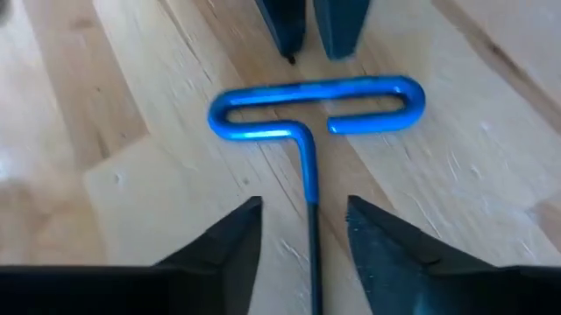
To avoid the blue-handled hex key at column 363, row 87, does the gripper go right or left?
Left.
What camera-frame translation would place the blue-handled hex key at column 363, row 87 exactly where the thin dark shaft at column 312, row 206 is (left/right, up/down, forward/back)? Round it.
0.03 m to the left, then 0.06 m down, then 0.01 m back.
